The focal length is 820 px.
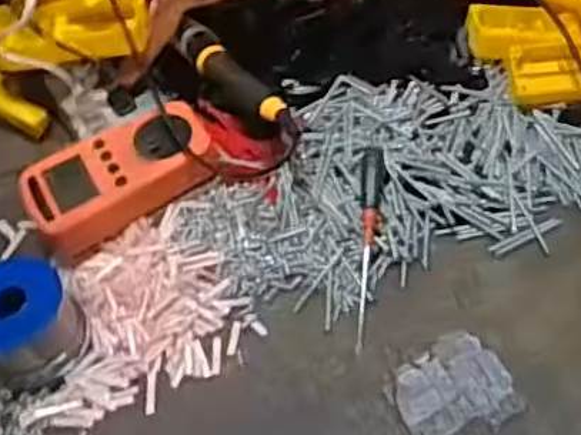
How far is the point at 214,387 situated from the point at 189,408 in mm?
20

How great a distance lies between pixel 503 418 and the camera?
52.0 centimetres

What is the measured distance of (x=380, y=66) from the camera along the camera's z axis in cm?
67.0

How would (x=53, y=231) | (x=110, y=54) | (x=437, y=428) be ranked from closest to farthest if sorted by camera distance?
1. (x=437, y=428)
2. (x=53, y=231)
3. (x=110, y=54)

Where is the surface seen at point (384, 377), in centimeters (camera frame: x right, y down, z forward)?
(6.4, 10.4, 54.9)

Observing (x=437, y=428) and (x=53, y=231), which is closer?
(x=437, y=428)

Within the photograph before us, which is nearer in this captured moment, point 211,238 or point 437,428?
point 437,428

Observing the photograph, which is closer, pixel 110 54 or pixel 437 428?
pixel 437 428

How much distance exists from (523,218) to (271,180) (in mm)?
189

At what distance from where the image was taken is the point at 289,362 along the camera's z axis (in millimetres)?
570

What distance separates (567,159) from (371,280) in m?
0.180

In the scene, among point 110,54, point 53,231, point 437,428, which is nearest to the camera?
point 437,428

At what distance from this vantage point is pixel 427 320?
57.1cm

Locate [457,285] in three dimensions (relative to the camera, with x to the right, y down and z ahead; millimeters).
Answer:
(119, 48, 580)

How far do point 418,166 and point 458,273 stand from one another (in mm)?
87

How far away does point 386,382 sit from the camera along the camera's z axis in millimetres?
547

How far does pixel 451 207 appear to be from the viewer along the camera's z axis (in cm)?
59.8

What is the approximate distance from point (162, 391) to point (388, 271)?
17.1cm

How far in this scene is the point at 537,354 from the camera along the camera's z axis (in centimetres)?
53.9

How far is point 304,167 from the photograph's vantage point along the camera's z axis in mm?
625

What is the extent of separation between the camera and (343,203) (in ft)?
2.005

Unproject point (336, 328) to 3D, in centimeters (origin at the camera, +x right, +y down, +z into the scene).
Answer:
(3.4, 7.5, 57.7)

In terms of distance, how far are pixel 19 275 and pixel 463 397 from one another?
29.5 cm
